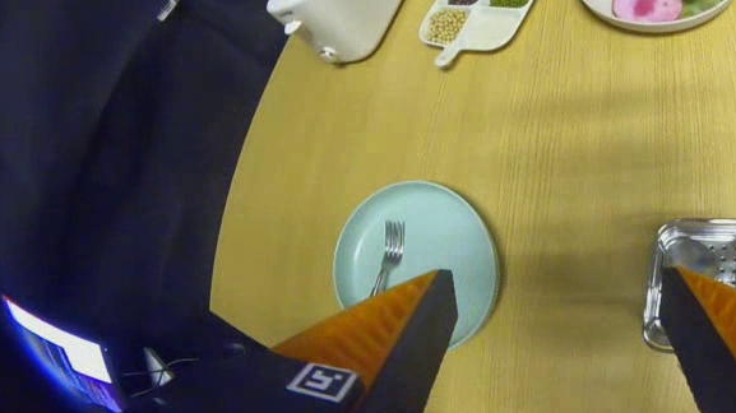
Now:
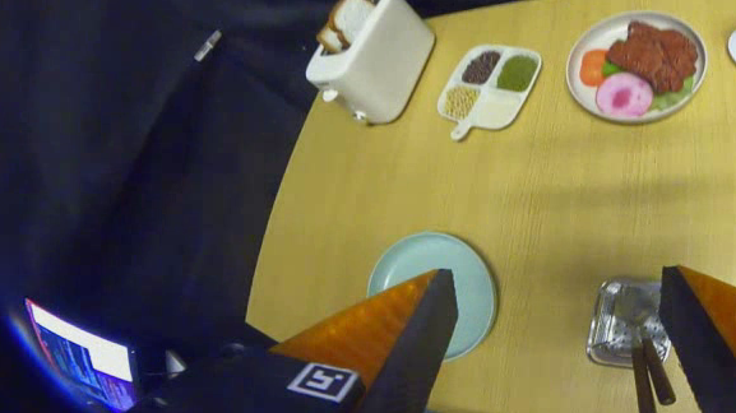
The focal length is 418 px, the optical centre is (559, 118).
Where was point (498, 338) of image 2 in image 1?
[503, 316]
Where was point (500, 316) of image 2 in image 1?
[506, 287]
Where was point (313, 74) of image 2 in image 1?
[274, 4]
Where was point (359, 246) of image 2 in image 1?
[326, 206]
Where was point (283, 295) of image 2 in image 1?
[246, 267]
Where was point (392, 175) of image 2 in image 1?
[365, 117]
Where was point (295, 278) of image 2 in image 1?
[257, 250]
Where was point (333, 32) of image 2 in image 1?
out of view
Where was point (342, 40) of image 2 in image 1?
out of view
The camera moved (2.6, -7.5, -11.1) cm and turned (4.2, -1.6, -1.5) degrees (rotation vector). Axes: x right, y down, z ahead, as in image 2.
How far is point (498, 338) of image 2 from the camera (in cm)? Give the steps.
In image 1: (503, 316)
Lens distortion: too large to triangulate
Estimated depth ≈ 43.2 cm
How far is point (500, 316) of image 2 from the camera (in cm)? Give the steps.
In image 1: (506, 287)
Lens distortion: too large to triangulate
Estimated depth ≈ 44.8 cm
